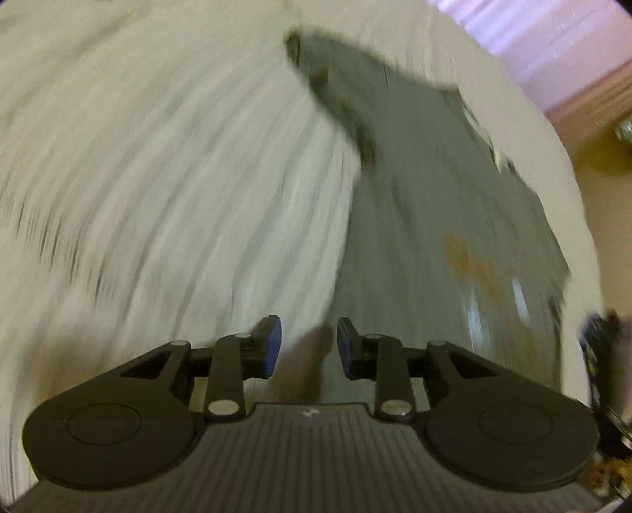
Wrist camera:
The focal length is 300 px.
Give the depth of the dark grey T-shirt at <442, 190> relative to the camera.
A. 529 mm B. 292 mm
B

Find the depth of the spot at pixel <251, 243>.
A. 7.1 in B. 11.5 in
A

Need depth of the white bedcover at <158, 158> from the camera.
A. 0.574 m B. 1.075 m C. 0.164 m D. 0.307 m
C

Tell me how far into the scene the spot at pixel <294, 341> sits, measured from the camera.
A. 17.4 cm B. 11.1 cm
A

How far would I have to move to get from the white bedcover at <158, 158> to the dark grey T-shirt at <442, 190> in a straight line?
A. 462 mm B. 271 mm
B

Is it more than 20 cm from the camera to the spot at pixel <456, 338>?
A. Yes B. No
A

